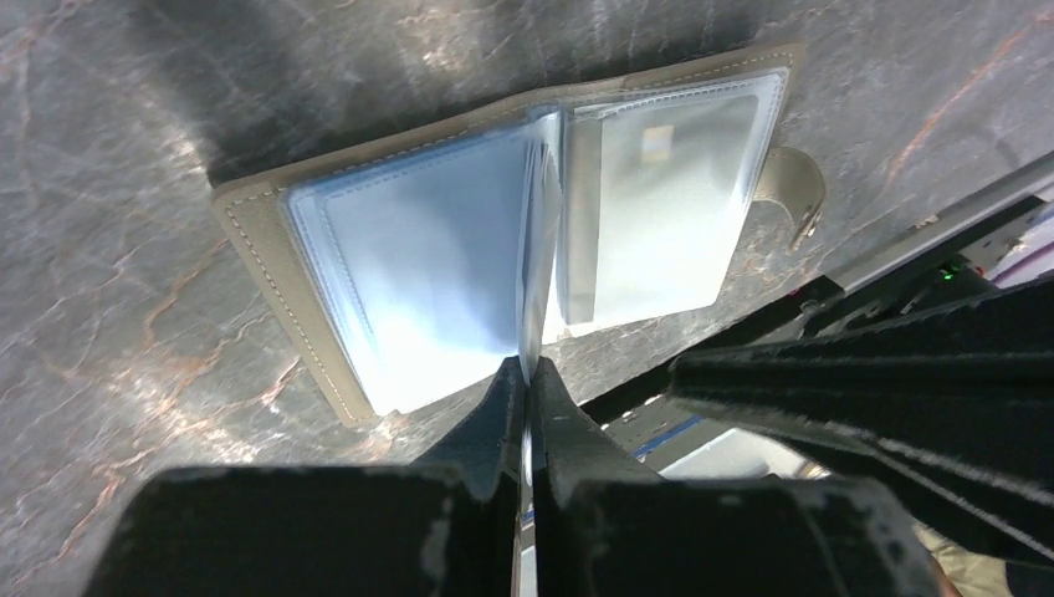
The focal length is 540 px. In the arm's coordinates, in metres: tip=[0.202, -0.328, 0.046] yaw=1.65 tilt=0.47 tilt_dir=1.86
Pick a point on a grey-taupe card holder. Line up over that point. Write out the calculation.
Grey-taupe card holder: at (267, 268)
Going straight down, the gripper lands at: (483, 295)
Gap right in the image ≈ -0.055 m
Gap up in the image ≈ 0.029 m
Image right, in the arm's axes = (cos(yaw), sin(yaw)) = (cos(1.65), sin(1.65)) = (-0.079, 0.997)
Image up, in the arm's axes = (-sin(yaw), cos(yaw)) = (-0.997, -0.079)
Move = gap right · image right + gap up · image up = -0.055 · (-0.079, 0.997) + 0.029 · (-0.997, -0.079) = (-0.025, -0.057) m
New position = tip + move = (0.202, -0.328) + (-0.025, -0.057) = (0.177, -0.385) m
Length of the move = √((-0.025)² + (-0.057)²) = 0.062 m
Already lined up (within 0.02 m)? 0.062 ≥ 0.02, so no
